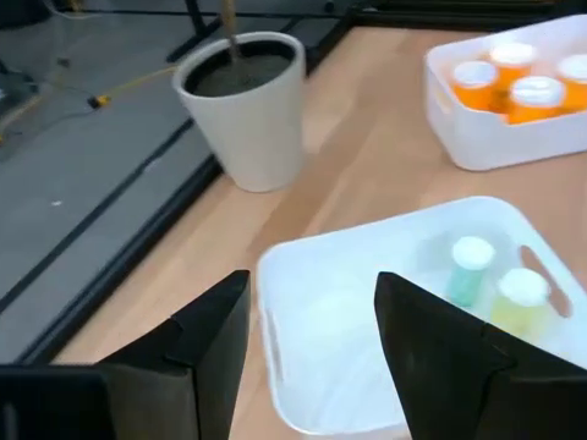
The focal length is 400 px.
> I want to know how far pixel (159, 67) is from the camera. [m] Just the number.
2.770
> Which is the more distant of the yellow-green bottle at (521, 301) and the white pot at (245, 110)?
white pot
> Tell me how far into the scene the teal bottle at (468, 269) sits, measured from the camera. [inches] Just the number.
11.6
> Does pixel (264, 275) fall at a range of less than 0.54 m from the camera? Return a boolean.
true
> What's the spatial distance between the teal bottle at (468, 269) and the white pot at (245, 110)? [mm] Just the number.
237
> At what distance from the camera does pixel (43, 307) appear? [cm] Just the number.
152.1
